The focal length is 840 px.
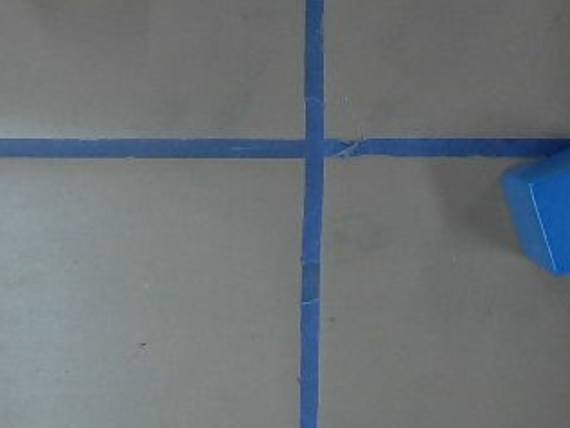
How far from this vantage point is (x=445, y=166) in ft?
1.481

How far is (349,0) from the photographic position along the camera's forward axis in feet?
1.440

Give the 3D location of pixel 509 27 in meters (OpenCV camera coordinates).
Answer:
(0.115, -0.095, 0.443)

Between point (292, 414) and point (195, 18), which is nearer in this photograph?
point (195, 18)

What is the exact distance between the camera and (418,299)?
46.1cm

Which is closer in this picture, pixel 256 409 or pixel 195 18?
pixel 195 18

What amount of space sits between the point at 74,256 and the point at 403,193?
0.182 metres

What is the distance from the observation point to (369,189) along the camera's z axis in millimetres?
452

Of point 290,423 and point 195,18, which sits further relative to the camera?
point 290,423

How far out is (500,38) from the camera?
1.454ft

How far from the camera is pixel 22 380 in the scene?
46.3 cm

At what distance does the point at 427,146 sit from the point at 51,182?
202 millimetres

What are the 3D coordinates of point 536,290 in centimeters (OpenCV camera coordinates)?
(13.7, 4.2, 46.1)

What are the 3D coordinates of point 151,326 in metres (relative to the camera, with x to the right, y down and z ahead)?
(-0.074, 0.063, 0.460)

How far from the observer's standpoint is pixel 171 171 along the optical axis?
44.9 centimetres

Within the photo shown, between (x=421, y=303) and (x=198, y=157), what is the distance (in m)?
0.145

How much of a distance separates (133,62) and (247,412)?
0.203 metres

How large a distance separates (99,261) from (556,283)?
0.249 meters

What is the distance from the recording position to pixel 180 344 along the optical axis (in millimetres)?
461

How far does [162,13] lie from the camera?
0.437m

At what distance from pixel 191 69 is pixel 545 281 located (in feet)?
0.729
